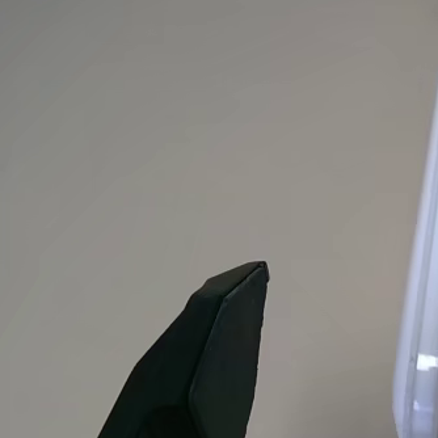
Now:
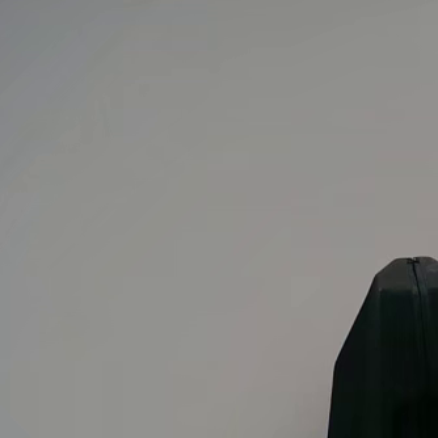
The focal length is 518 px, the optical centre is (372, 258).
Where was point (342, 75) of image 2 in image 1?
[195, 208]
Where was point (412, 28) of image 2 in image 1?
[252, 163]
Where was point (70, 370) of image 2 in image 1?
out of view
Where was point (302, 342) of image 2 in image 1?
out of view
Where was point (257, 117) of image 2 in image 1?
[121, 252]
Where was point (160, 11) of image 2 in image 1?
[28, 153]
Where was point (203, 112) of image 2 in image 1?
[71, 250]
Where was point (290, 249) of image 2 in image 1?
hidden
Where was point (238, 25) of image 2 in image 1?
[102, 165]
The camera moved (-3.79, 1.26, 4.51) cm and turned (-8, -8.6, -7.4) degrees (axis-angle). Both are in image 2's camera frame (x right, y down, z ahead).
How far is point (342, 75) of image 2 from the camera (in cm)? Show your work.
Same point in image 1: (195, 208)
Lens distortion: small
Without the rotation = (195, 208) rotated by (8, 8.6, 7.4) degrees = (287, 120)
Parallax in x = 287 - 342 = -55 px
Pixels from centre = 287 - 372 = -85 px
Depth = (focal length * move right - pixels from centre * move ahead) / parallax = (518 * (-3.79) - (-85) * 4.51) / (-55) = (-1963.22 - (-383.35)) / (-55) = -1579.87 / (-55) = 28.7 cm
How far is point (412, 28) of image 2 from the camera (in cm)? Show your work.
Same point in image 1: (252, 163)
Lens distortion: small
Without the rotation = (252, 163) rotated by (8, 8.6, 7.4) degrees = (347, 79)
Parallax in x = 347 - 412 = -65 px
Pixels from centre = 347 - 372 = -25 px
Depth = (focal length * move right - pixels from centre * move ahead) / parallax = (518 * (-3.79) - (-25) * 4.51) / (-65) = (-1963.22 - (-112.75)) / (-65) = -1850.47 / (-65) = 28.5 cm
